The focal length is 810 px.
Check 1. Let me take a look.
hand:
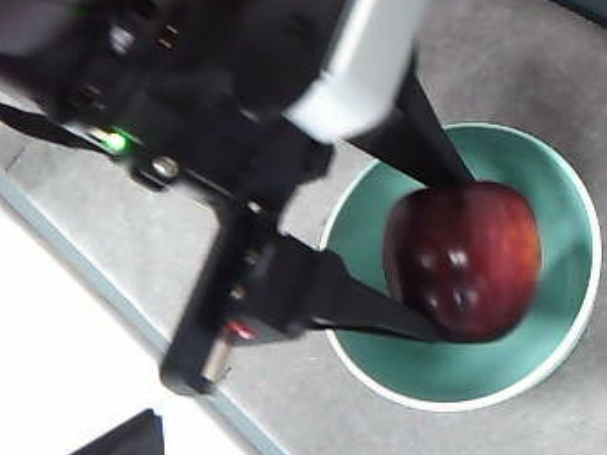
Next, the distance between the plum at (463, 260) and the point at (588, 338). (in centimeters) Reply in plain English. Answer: Straight-line distance, the plum at (463, 260) to the point at (588, 338): 9.7 cm.
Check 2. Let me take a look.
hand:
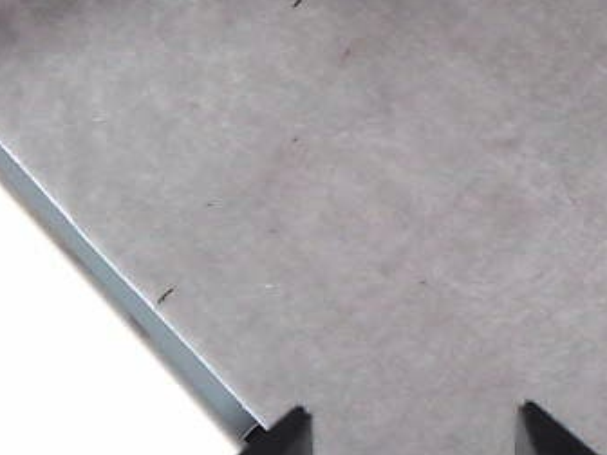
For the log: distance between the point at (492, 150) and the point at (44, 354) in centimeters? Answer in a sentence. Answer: The point at (492, 150) and the point at (44, 354) are 21.4 cm apart.
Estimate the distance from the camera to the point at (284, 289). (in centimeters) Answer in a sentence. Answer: The estimated depth of the point at (284, 289) from the camera is 34.8 cm.
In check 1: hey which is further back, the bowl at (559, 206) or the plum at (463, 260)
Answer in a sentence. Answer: Of the bowl at (559, 206) and the plum at (463, 260), the one sitting further away is the bowl.
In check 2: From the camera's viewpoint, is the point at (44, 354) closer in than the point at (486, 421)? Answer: Nope.
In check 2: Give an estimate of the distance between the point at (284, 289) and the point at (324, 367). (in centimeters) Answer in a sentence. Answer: Going straight from the point at (284, 289) to the point at (324, 367) covers 3.9 cm.
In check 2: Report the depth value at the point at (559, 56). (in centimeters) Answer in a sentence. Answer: From where the picture was taken, the point at (559, 56) is about 34.3 cm away.
